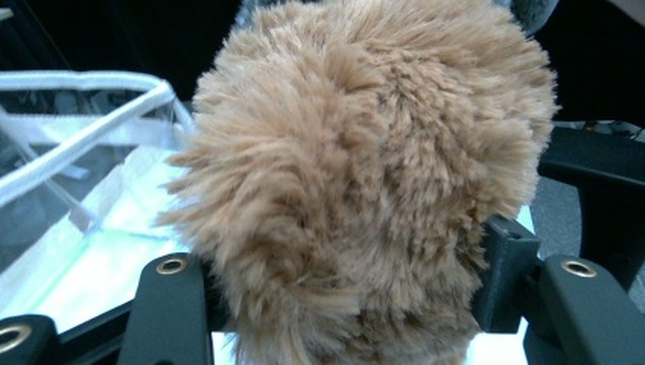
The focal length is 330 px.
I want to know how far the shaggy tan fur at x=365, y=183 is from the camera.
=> around 73 mm
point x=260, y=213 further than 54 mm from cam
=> yep
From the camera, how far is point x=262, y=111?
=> around 76 mm
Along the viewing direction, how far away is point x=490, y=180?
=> around 79 mm
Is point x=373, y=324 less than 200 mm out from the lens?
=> yep
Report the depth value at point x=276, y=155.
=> around 72 mm
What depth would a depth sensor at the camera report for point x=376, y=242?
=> around 74 mm
